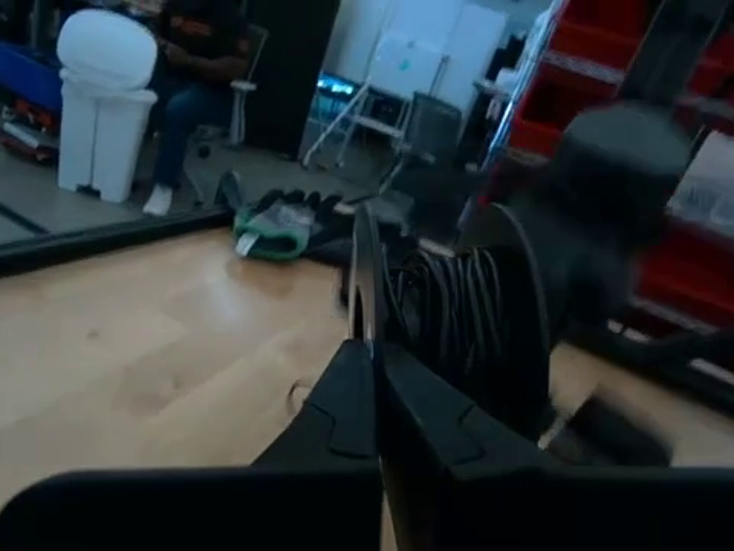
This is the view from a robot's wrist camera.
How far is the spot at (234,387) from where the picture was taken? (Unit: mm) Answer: 319 mm
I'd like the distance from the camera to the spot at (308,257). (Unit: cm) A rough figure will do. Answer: 57 cm
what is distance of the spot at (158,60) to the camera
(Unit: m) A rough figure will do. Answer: 2.58 m
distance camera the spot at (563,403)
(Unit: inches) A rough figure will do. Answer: 18 in
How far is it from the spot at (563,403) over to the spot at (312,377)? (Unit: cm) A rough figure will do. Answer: 24 cm
